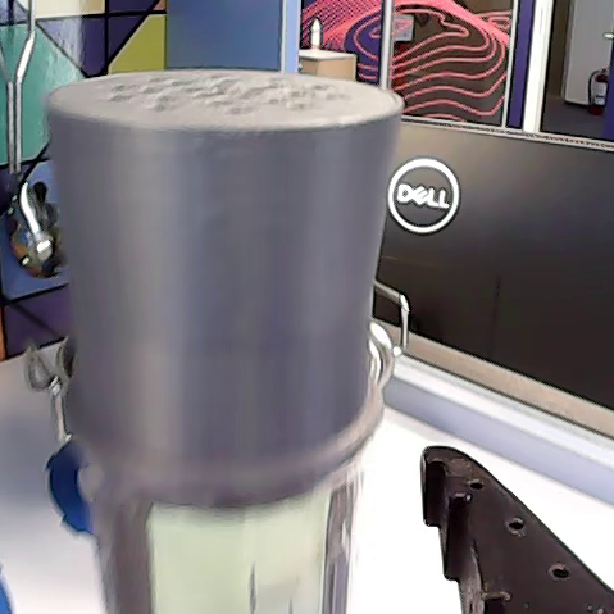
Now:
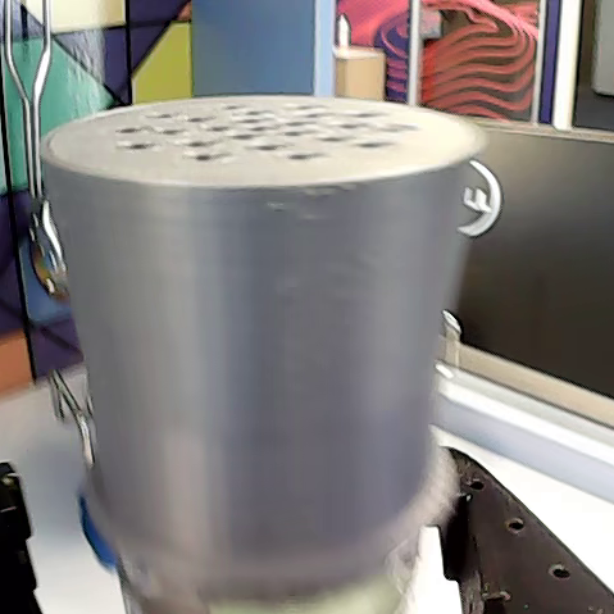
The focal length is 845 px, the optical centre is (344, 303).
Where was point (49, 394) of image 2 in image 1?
[21, 362]
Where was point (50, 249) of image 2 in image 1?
[26, 226]
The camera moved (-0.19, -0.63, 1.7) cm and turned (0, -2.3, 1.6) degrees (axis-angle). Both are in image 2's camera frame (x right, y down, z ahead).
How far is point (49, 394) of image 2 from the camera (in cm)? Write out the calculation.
In image 1: (21, 362)
Lens distortion: too large to triangulate
Estimated depth: about 31.2 cm
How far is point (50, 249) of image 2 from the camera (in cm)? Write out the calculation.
In image 1: (26, 226)
Lens distortion: too large to triangulate
Estimated depth: about 27.5 cm
